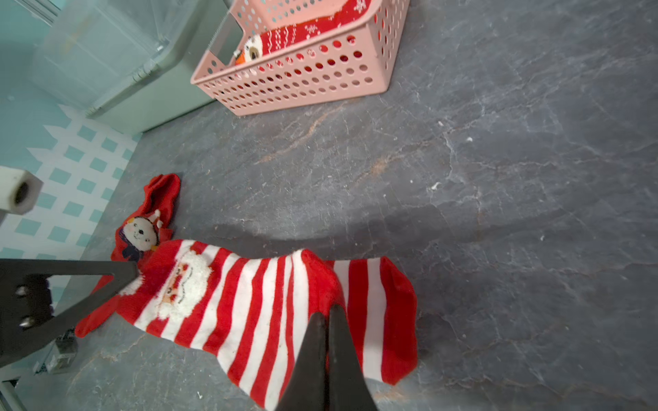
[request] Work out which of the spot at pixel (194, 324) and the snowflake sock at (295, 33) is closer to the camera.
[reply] Should be the spot at pixel (194, 324).
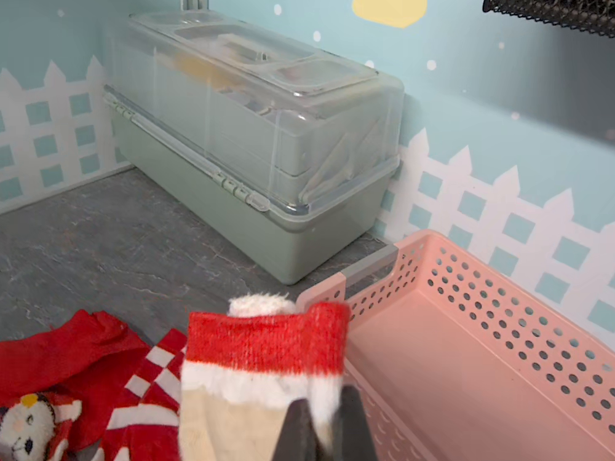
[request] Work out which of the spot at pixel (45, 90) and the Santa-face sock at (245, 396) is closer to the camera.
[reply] Should be the Santa-face sock at (245, 396).
